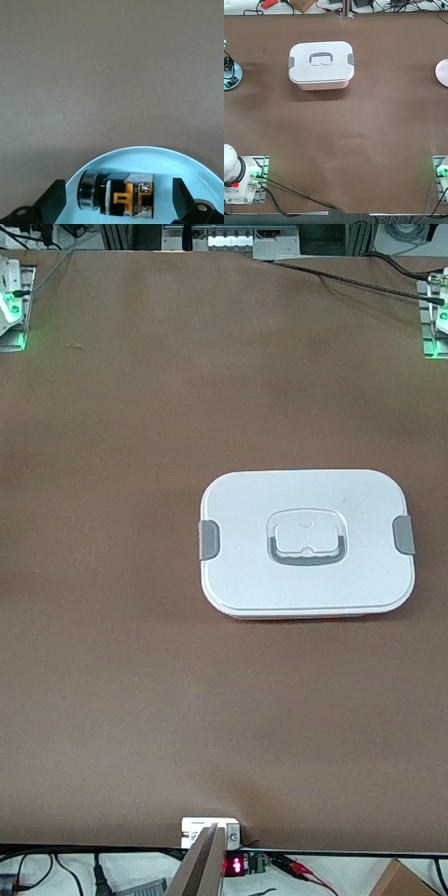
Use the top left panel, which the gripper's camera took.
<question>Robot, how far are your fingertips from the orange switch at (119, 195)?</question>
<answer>~0.8 in</answer>
